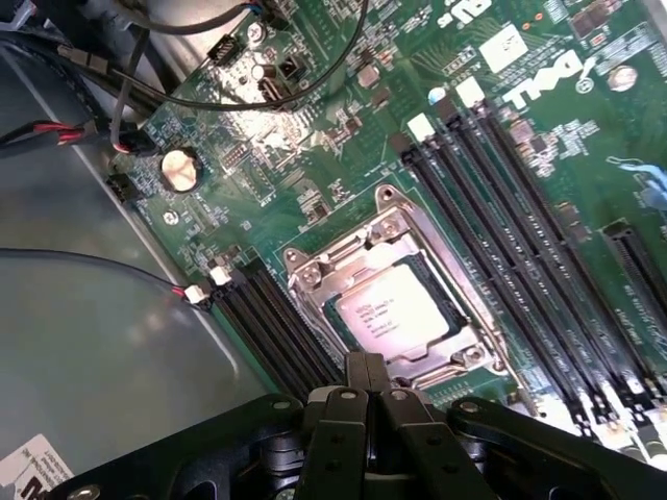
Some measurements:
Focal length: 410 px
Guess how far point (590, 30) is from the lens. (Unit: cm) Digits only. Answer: 14.1
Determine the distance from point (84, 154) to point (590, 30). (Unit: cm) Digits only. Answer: 23.5
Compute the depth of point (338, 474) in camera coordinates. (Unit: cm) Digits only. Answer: 7.4
